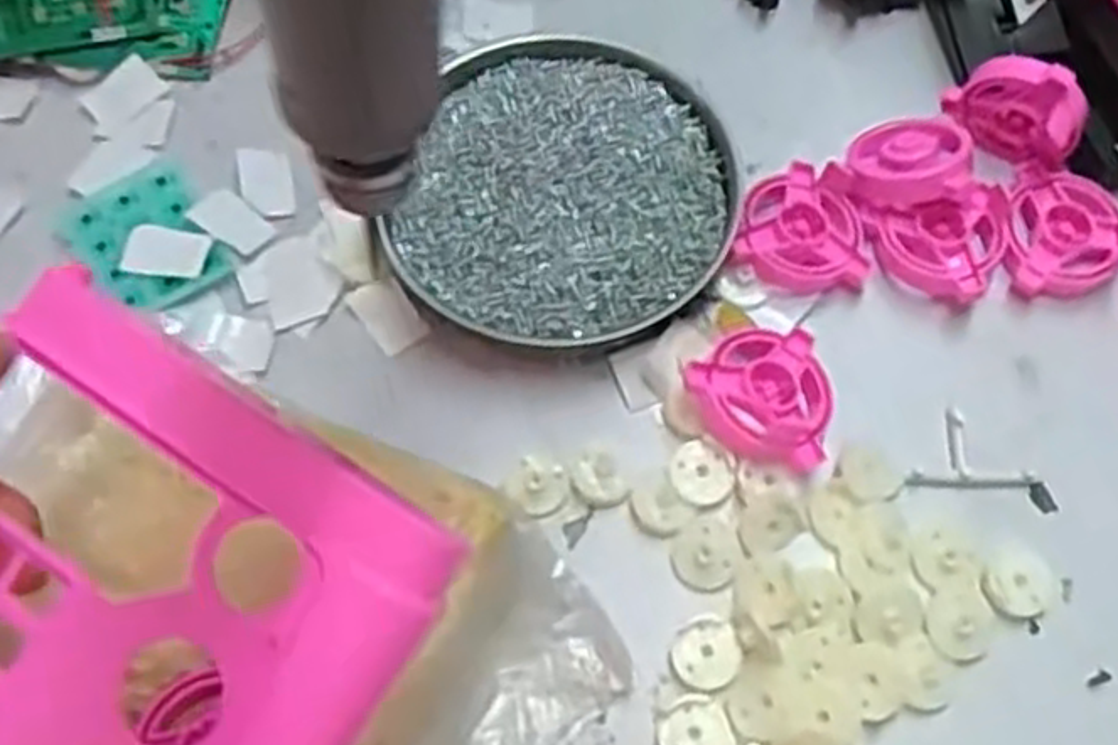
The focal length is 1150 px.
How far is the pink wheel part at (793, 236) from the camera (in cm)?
44.2
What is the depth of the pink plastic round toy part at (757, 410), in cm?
40.4
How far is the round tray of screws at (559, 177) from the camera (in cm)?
43.8
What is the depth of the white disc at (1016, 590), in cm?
39.1
